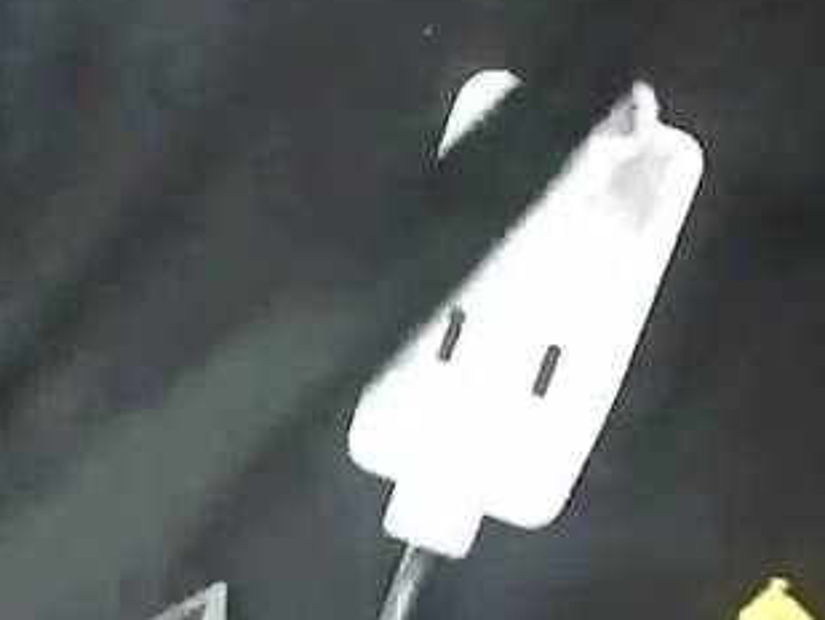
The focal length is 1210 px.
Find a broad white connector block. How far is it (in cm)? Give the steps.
Location: (484, 418)
Edge pixels: (390, 533), (697, 184)
Apparent size = sqrt((697 - 390)^2 + (533 - 184)^2) = 465 px
Actual size ≈ 6.2 cm
Depth = focal length * actual size / apparent size = 1210 * 6.2 / 465 = 16.1 cm
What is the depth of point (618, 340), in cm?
16.2
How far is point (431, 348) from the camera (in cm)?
16.5
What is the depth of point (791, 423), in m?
0.162
